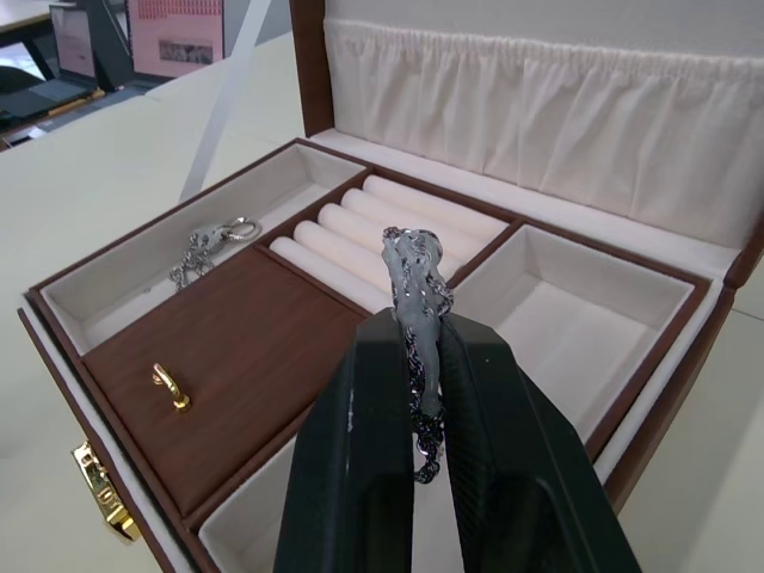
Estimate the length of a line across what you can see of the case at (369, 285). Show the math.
Actual size ≈ 27.6 cm
Endpoints: (36, 285), (739, 285)
Size in pixels = 739 - 36 = 703 px
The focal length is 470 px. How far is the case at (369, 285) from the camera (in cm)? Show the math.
Distance = focal length × actual size / size in pixels = 470 × 27.6 / 703 = 18.5 cm
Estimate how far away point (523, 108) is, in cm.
19.0
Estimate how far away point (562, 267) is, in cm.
18.1
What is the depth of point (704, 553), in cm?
14.5
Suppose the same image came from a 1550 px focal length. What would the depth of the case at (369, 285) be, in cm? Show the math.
Distance = focal length × actual size / size in pixels = 1550 × 27.6 / 703 = 60.9 cm
